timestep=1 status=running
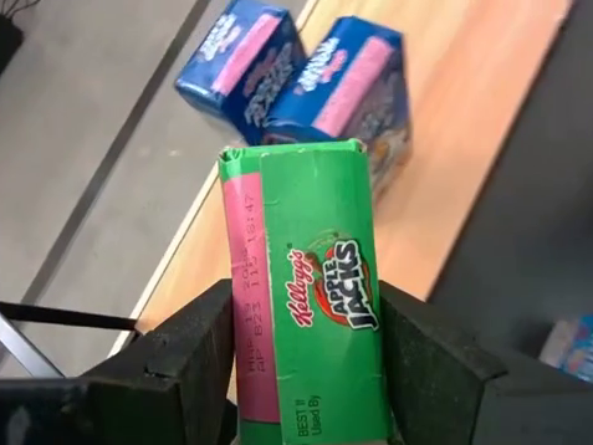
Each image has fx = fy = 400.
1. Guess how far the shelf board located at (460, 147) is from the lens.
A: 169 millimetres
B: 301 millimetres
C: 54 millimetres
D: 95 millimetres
B
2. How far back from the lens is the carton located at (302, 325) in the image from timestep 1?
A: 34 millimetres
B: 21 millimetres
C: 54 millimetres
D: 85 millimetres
D
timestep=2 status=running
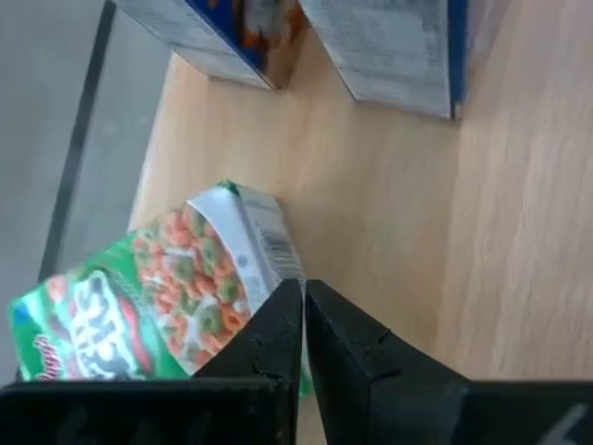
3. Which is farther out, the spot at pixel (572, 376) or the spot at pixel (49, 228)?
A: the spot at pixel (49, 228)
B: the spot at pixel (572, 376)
A
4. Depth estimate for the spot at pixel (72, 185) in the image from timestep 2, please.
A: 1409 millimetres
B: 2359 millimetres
A
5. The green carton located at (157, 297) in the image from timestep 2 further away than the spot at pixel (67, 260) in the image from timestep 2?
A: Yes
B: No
B
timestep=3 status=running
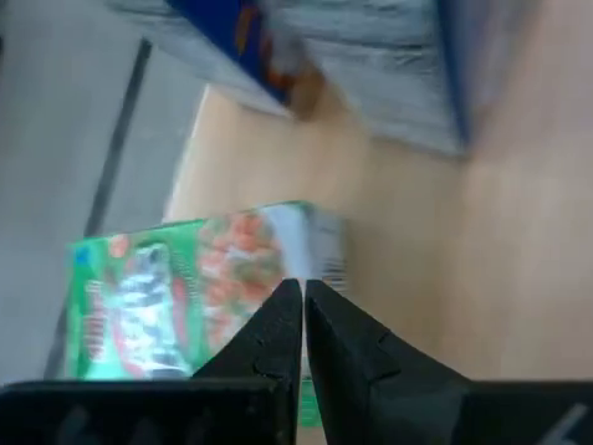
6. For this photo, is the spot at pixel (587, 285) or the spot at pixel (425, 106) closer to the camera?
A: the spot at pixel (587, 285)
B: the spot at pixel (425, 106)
B
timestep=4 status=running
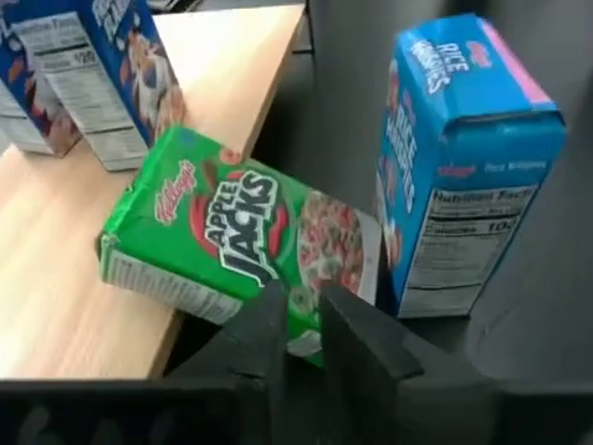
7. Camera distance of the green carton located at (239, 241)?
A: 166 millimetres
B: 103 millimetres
A
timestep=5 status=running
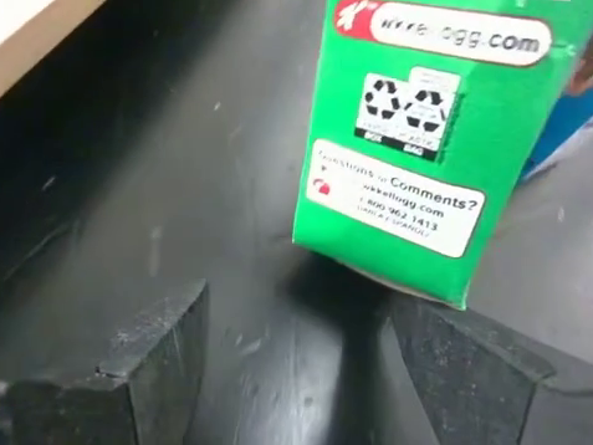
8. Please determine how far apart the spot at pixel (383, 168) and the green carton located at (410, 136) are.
9 millimetres
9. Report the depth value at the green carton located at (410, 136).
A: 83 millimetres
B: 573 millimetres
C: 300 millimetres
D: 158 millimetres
A
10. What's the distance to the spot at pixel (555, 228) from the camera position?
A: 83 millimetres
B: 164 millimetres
B
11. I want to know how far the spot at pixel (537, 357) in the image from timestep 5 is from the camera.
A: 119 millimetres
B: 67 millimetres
B
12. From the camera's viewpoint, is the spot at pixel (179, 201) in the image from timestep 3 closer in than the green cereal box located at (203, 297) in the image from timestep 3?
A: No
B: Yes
A
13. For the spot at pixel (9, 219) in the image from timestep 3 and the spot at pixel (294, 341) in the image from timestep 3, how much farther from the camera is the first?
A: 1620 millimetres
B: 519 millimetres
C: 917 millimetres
A
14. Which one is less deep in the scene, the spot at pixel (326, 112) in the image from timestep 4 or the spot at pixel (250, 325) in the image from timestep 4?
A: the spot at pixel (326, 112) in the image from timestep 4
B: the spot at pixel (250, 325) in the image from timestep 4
B
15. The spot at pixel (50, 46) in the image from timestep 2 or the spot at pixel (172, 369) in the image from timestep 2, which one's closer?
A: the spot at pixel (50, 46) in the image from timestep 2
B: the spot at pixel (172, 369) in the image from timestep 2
B
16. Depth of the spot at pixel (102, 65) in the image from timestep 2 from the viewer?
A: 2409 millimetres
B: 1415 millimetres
B
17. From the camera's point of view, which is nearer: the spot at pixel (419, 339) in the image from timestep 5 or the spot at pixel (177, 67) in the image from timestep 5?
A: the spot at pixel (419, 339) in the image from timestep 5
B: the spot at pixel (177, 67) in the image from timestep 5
A
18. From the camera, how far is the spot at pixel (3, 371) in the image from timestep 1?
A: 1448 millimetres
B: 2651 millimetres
A
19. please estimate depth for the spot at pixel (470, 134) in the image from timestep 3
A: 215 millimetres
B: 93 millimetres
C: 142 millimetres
C
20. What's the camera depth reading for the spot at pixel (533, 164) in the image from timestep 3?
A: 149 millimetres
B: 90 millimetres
A
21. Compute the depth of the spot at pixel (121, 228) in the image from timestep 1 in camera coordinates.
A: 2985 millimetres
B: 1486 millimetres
B
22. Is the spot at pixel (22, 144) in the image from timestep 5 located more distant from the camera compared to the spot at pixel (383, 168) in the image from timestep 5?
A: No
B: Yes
B
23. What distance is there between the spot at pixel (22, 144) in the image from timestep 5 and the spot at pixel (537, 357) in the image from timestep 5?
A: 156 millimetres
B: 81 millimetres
A
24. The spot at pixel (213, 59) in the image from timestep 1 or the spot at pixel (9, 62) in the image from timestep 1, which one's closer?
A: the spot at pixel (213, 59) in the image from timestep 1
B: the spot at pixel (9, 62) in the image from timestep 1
A
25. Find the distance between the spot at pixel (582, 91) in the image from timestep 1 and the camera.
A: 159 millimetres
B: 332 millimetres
B
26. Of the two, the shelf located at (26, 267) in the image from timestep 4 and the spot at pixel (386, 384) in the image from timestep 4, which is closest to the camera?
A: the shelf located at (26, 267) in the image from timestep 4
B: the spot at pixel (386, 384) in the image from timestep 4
B
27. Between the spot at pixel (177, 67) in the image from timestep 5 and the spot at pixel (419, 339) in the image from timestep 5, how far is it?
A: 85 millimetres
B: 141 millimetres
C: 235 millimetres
B
